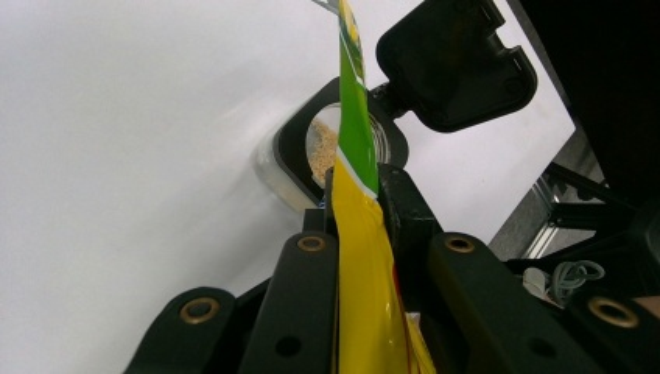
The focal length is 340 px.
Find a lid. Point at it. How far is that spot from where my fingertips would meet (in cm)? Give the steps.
Where the fingertips would meet: at (360, 193), depth ≈ 11.2 cm
Lid: at (461, 78), depth ≈ 18.2 cm
Ahead = object depth − fingertip depth = 18.2 − 11.2 = 7.0 cm
Right of the fingertips ≈ 6.1 cm
Down from the fingertips ≈ -6.1 cm
Straight-line distance = √(ahead² + right² + down²) = √(7.0² + 6.1² + (-6.1)²) = 11.1 cm
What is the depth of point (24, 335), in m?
0.206
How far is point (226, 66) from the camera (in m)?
0.259
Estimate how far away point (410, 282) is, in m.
0.085
